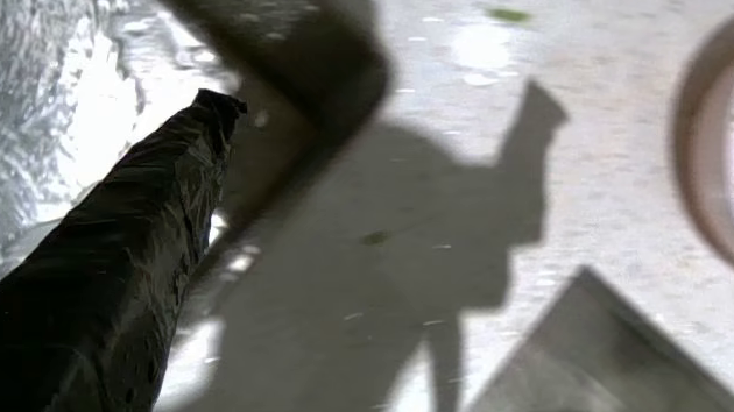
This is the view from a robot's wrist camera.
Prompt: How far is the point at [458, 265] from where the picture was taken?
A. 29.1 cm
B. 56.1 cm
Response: A

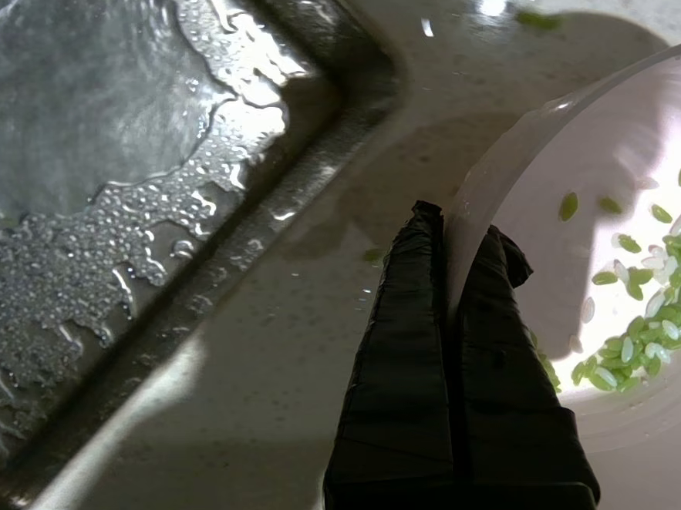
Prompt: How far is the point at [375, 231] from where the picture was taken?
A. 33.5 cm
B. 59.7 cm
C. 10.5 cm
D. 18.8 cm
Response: D

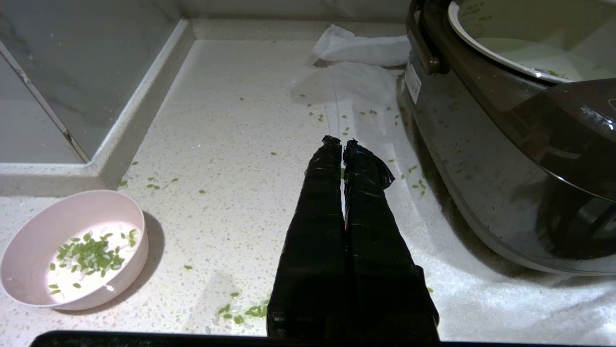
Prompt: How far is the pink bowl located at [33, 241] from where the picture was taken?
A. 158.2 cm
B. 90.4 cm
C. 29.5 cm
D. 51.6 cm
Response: C

